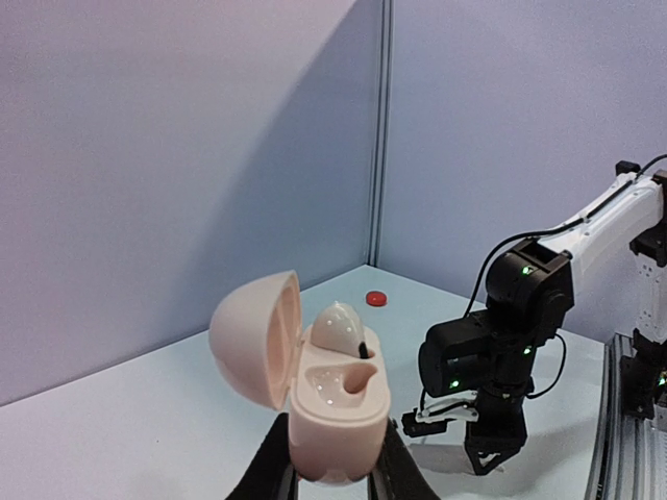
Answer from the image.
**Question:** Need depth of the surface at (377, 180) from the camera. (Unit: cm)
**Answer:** Around 101.3 cm

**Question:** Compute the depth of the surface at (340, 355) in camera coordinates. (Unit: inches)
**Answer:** Around 3.1 in

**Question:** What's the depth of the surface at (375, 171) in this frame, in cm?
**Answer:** Around 100.3 cm

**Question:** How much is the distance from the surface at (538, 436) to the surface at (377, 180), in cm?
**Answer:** Around 78.2 cm

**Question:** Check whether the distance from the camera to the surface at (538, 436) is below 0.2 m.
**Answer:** No

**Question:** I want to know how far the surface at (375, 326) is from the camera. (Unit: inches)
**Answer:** Around 28.4 in

